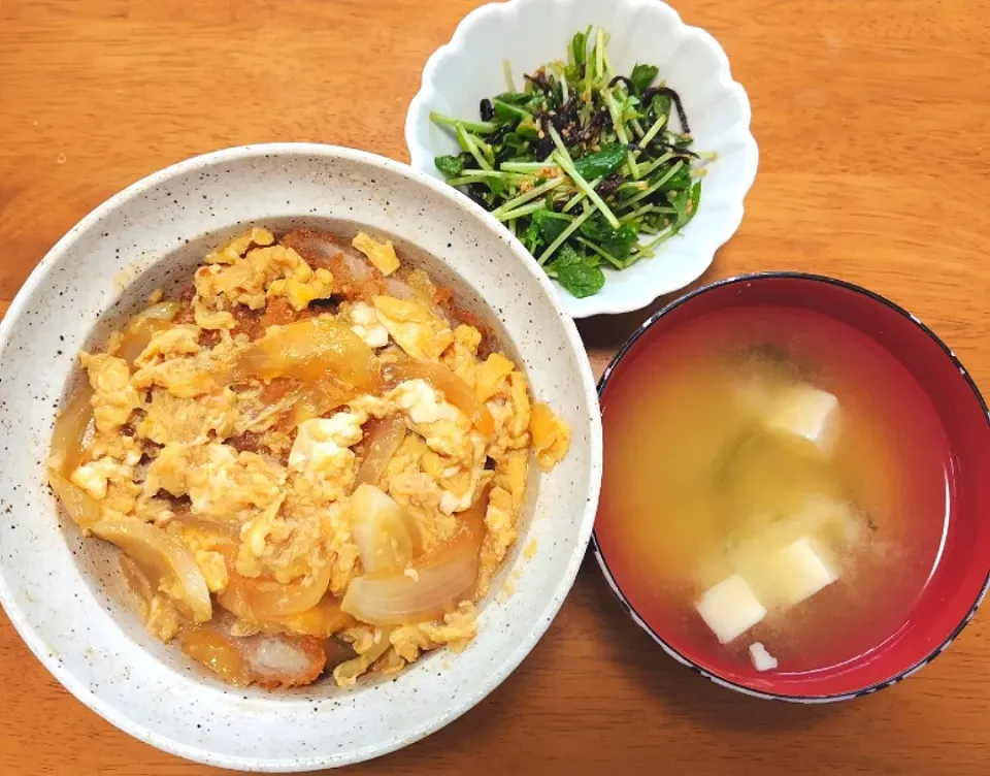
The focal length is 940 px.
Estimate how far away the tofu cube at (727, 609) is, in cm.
27.7
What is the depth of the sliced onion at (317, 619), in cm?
24.7
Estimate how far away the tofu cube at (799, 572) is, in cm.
28.0
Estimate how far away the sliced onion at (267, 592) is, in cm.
24.4
